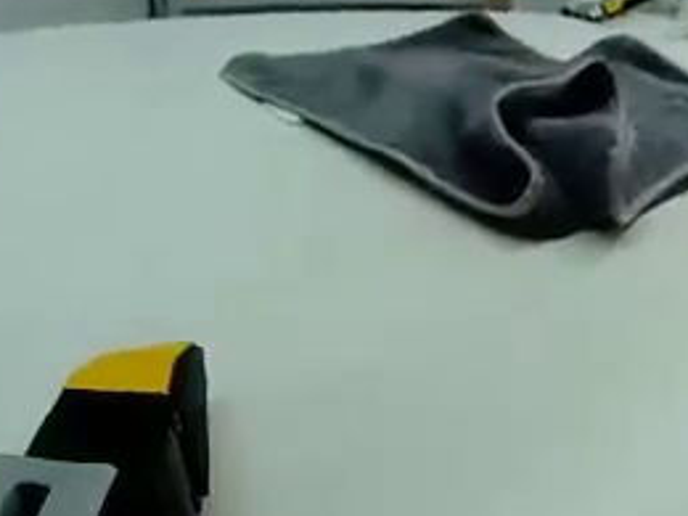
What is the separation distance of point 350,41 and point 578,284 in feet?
1.88

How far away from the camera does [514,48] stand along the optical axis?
21.19 inches

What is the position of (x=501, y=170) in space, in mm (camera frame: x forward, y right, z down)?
(231, 67, -37)

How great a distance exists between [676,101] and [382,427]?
1.163ft

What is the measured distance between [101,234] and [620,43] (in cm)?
44.0

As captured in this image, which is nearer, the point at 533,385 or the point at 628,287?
the point at 533,385

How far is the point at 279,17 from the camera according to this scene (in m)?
0.88

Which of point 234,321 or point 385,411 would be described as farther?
point 234,321

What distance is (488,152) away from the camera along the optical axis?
0.778 feet

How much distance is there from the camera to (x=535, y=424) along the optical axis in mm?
134

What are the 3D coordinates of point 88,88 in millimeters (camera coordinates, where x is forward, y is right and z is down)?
(433, -226, -123)

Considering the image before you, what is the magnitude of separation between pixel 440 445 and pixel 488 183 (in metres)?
0.14

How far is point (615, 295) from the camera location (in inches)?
7.12

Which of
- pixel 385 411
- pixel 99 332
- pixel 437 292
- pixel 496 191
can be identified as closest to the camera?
pixel 385 411

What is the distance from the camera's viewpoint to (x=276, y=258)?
21.2 cm

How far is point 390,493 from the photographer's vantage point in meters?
0.12

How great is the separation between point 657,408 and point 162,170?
0.25 m

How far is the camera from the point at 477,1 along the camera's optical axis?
91.86 inches

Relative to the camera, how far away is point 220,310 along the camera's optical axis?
0.601 feet

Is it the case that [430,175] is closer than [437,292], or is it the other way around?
[437,292]

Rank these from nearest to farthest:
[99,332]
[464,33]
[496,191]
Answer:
[99,332] < [496,191] < [464,33]

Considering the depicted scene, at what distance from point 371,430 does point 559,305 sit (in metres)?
0.08

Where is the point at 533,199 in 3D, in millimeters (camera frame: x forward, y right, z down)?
(210, 73, -22)
